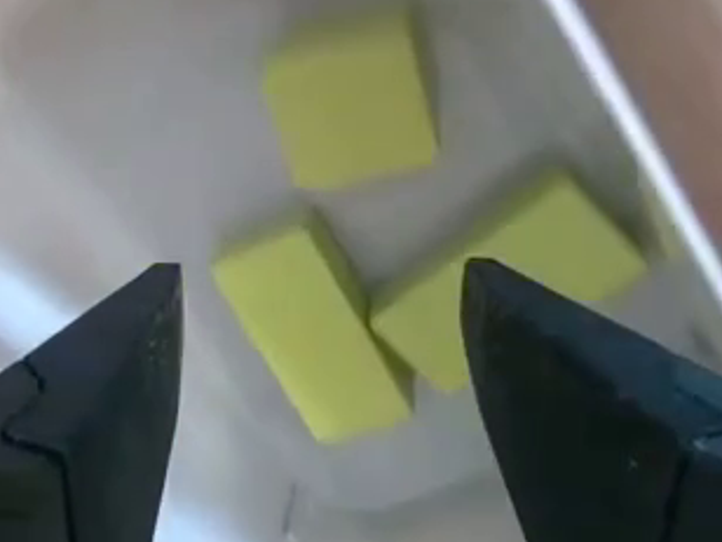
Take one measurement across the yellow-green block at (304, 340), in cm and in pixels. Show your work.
Physical size ~ 3.1 cm
Edges: (267, 360), (365, 309)
Size in pixels = sqrt((365 - 267)**2 + (360 - 309)**2) = 110 px
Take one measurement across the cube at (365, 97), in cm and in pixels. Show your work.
Physical size ~ 3.4 cm
Edges: (272, 118), (426, 85)
Size in pixels = sqrt((426 - 272)**2 + (118 - 85)**2) = 157 px
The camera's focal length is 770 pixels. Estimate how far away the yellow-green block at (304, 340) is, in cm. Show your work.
Distance = focal length * physical size / size in pixels = 770 * 3.1 / 110 = 21.7 cm
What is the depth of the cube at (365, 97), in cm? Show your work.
Distance = focal length * physical size / size in pixels = 770 * 3.4 / 157 = 16.7 cm
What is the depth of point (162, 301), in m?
0.092
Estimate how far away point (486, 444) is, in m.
0.229
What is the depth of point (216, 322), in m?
0.229
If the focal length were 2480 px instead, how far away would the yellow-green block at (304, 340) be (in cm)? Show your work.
Distance = focal length * physical size / size in pixels = 2480 * 3.1 / 110 = 69.9 cm
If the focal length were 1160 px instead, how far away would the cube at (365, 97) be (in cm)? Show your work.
Distance = focal length * physical size / size in pixels = 1160 * 3.4 / 157 = 25.1 cm
